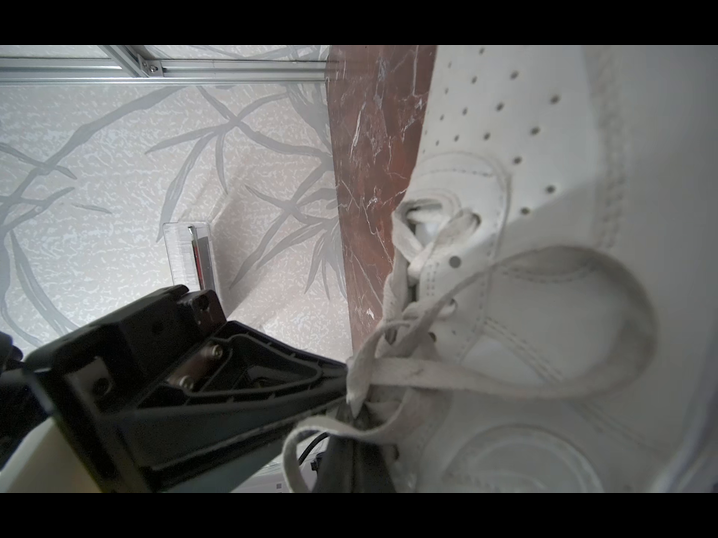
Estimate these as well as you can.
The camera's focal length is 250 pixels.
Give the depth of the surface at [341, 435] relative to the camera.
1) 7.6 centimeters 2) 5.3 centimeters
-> 1
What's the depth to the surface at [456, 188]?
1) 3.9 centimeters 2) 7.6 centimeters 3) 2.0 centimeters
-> 2
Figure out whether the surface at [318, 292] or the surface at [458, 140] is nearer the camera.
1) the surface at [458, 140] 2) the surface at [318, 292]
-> 1
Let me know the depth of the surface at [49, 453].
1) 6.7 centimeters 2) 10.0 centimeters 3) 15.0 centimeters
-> 2
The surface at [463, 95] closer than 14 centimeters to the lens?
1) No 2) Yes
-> 2
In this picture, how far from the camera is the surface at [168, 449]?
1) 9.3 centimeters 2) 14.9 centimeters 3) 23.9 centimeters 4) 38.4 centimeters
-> 1
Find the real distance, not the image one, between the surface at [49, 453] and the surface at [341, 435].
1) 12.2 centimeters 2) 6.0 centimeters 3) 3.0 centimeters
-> 1
